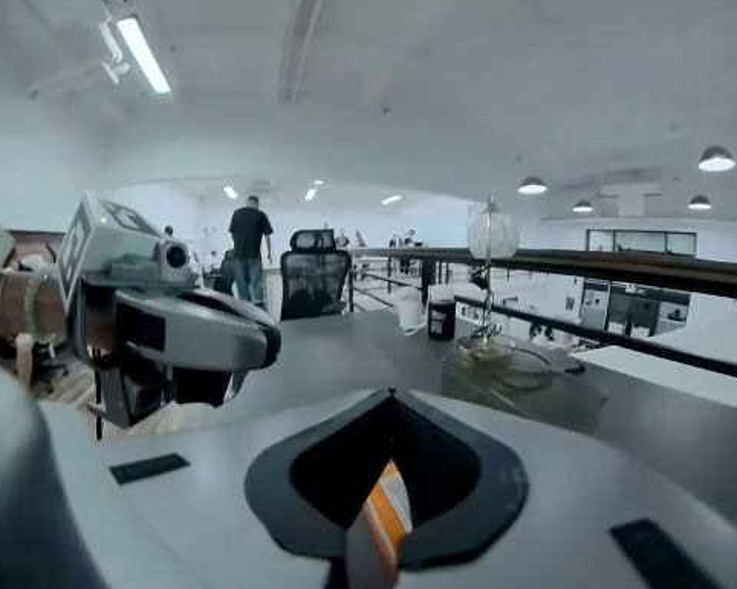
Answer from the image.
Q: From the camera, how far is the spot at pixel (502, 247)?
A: around 1.6 ft
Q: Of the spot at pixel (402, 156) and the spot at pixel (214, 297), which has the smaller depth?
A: the spot at pixel (214, 297)
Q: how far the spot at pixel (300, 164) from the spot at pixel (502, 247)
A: around 12.0 ft
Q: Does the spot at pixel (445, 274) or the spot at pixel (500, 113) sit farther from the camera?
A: the spot at pixel (445, 274)
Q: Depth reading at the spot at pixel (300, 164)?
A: around 10.8 ft
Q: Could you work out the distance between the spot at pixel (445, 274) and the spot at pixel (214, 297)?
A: around 17.5 ft
